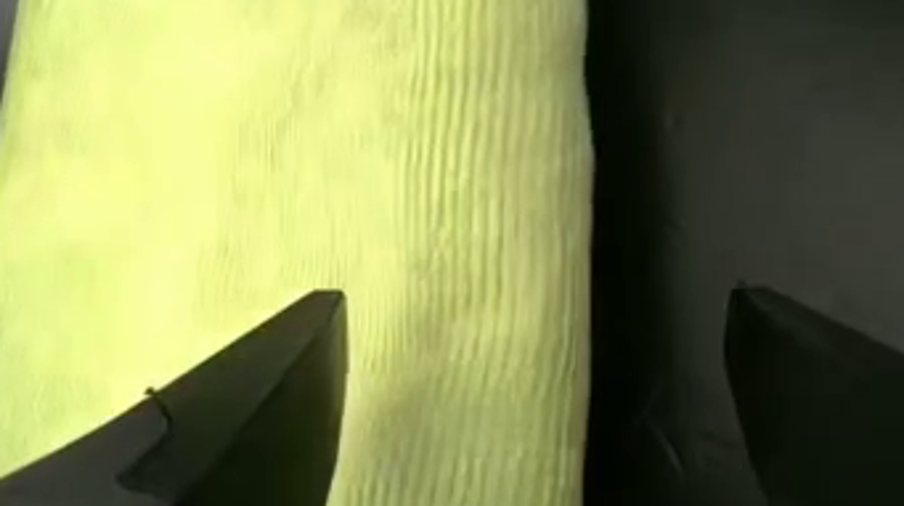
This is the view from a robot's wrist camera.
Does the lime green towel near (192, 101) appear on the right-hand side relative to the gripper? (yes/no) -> no
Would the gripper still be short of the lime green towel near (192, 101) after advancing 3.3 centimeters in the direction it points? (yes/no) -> yes
